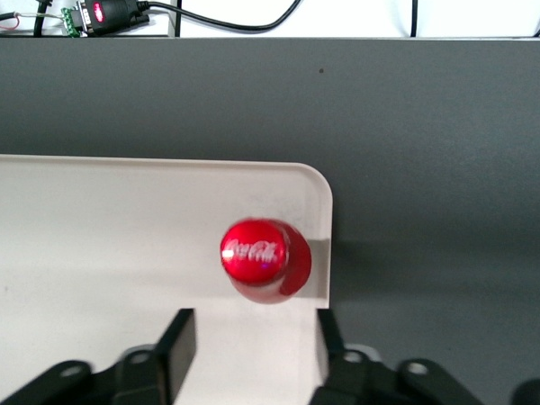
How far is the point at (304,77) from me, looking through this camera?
33.1 cm.
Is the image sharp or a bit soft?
The image is a bit soft, though the main shapes are clear.
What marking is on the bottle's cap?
The red cap has white Coca-Cola script lettering on it.
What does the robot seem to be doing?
The open gripper seems to be picking up or placing a red-capped bottle on a pale tray.
